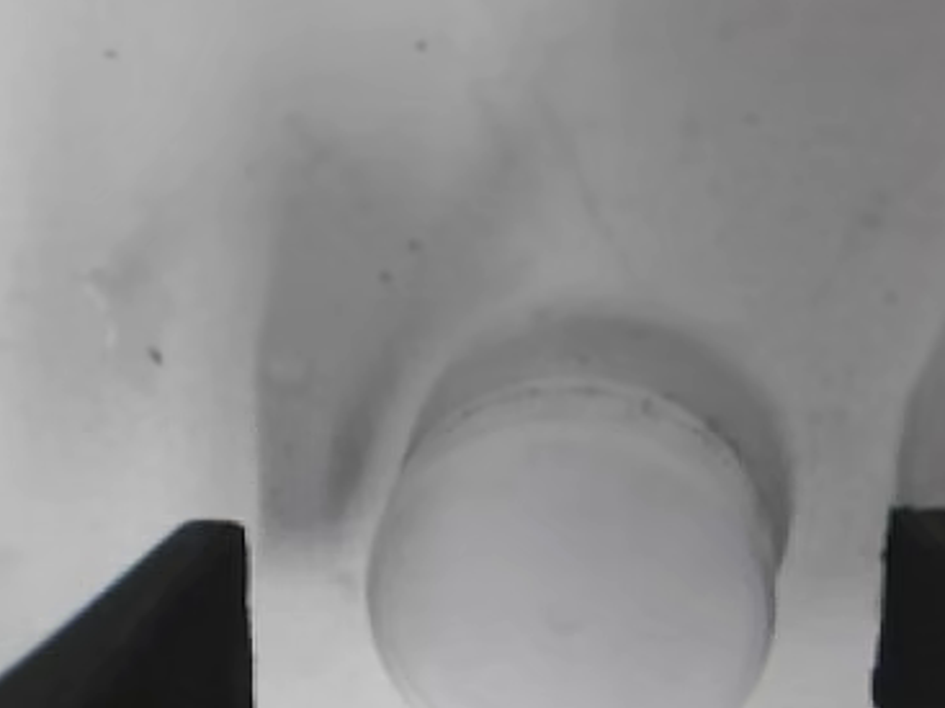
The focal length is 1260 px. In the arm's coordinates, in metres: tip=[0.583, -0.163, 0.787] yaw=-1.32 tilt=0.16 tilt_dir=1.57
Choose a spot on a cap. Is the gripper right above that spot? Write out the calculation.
Cap: at (570, 585)
Spot straight below the gripper: (567, 609)
Gap right in the picture ≈ 0.001 m
Gap up in the picture ≈ 0.005 m
Picture right, in the arm's axes = (cos(yaw), sin(yaw)) = (cos(-1.32), sin(-1.32)) = (0.248, -0.969)
Picture up, in the arm's axes = (-sin(yaw), cos(yaw)) = (0.969, 0.248)
Move = gap right * picture right + gap up * picture up = 0.001 * (0.248, -0.969) + 0.005 * (0.969, 0.248) = (0.005, 0.000) m
New position = tip + move = (0.583, -0.163) + (0.005, 0.000) = (0.588, -0.163) m
Distance to move = sqrt(0.005^2 + 0.000^2) = 0.005 m
Lined up (within 0.02 m)? 0.005 < 0.02, so yes
